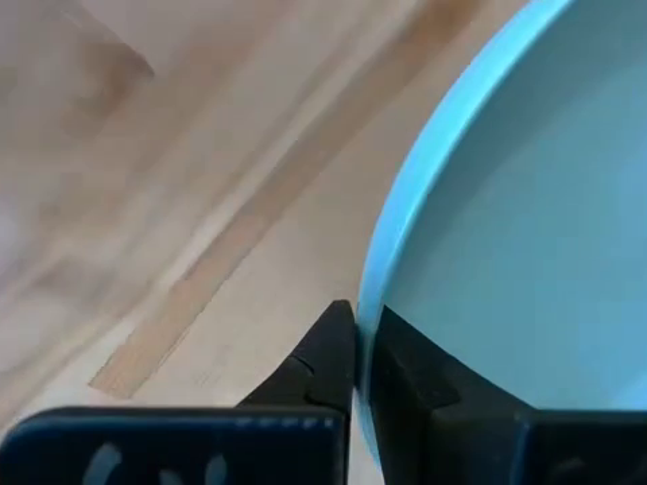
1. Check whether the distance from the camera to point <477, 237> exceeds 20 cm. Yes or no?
no
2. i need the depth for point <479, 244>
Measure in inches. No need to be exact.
roughly 4 in
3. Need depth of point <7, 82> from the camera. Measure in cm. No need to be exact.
roughly 10 cm
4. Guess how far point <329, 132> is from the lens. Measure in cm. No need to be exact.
roughly 14 cm
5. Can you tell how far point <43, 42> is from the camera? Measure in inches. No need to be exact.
roughly 4 in
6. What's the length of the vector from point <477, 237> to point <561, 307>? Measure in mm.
roughly 47 mm
